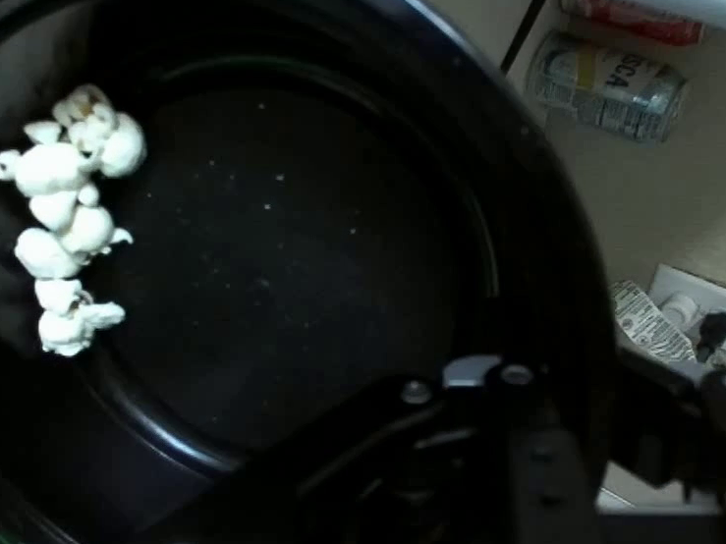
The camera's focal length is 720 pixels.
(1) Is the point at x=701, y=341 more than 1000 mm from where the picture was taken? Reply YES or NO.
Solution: NO
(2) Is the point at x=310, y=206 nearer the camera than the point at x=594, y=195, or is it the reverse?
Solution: the point at x=310, y=206
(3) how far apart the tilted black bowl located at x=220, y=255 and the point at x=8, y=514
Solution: 88 mm
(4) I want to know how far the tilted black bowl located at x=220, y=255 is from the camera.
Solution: 193 mm
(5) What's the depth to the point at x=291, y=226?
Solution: 184 mm
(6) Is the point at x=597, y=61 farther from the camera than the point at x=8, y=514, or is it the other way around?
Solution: the point at x=597, y=61
